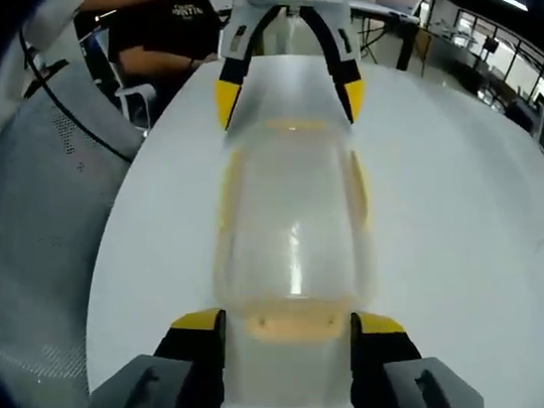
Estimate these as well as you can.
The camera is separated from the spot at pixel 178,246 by 16 centimetres.
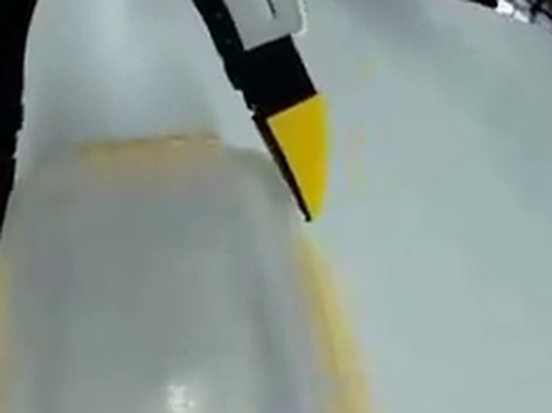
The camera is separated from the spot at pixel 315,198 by 17 centimetres.
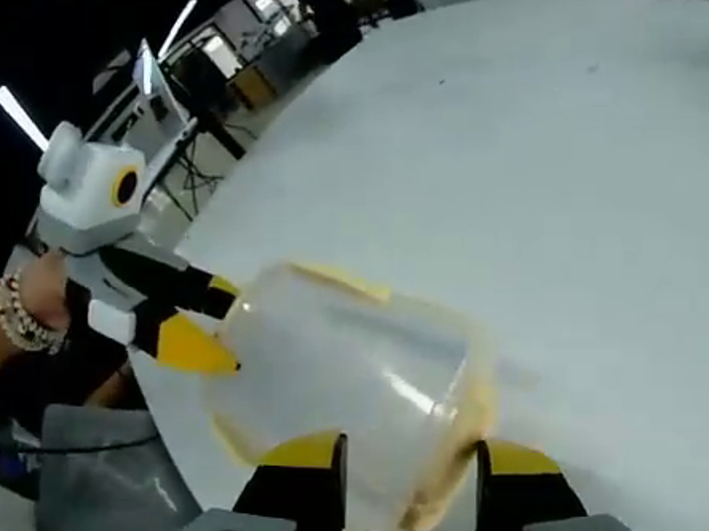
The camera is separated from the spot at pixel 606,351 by 14 centimetres.
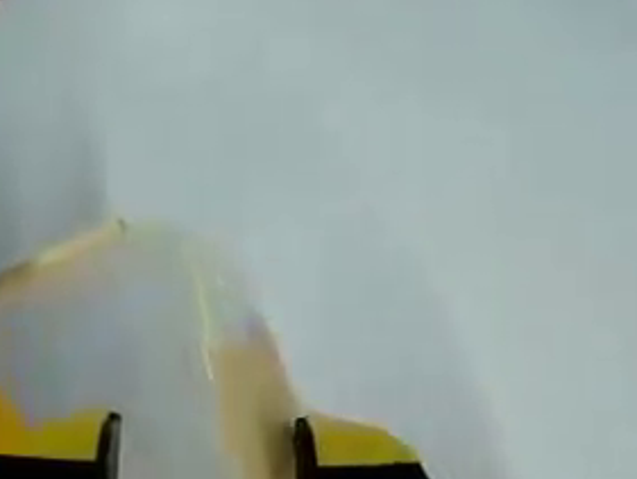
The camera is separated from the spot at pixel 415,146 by 24 centimetres.
